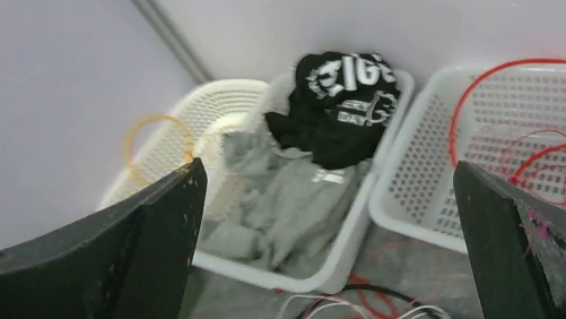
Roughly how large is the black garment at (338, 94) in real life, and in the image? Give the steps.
Physical span: about 14.6 cm
Endpoints: (311, 151), (358, 54)
Span in pixels = sqrt((358 - 311)^2 + (151 - 54)^2) = 108 px
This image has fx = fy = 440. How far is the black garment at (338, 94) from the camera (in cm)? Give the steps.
Depth = focal length * physical span / span in pixels = 440 * 14.6 / 108 = 59.5 cm
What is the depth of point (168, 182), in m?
0.123
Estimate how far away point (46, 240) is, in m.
0.086
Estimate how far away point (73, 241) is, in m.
0.084
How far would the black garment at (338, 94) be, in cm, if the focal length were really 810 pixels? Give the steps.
Depth = focal length * physical span / span in pixels = 810 * 14.6 / 108 = 109.5 cm
